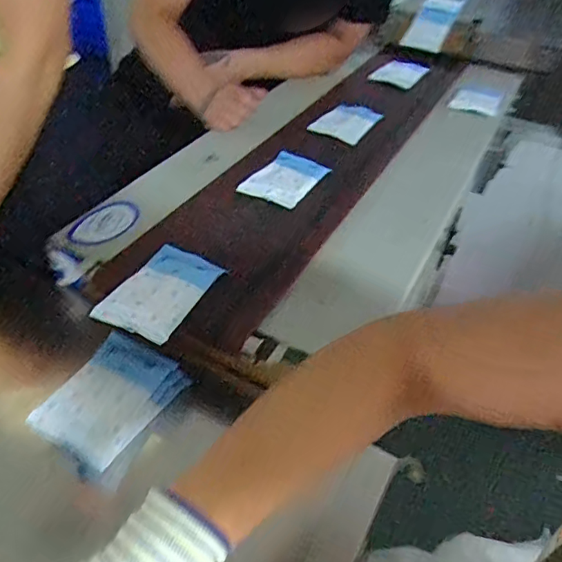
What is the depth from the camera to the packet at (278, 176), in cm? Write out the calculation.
Edges: (236, 191), (331, 170)
Actual size across the line of sight ~ 13.9 cm
Size in pixels = sqrt((331 - 236)**2 + (191 - 170)**2) = 97 px
Focal length ~ 520 px
Distance from the camera = focal length * actual size / size in pixels = 520 * 13.9 / 97 = 74.5 cm
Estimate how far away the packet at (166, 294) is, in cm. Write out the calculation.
Edges: (89, 316), (226, 270)
Actual size across the line of sight ~ 15.4 cm
Size in pixels = sqrt((226 - 89)**2 + (316 - 270)**2) = 145 px
Distance from the camera = focal length * actual size / size in pixels = 520 * 15.4 / 145 = 55.2 cm
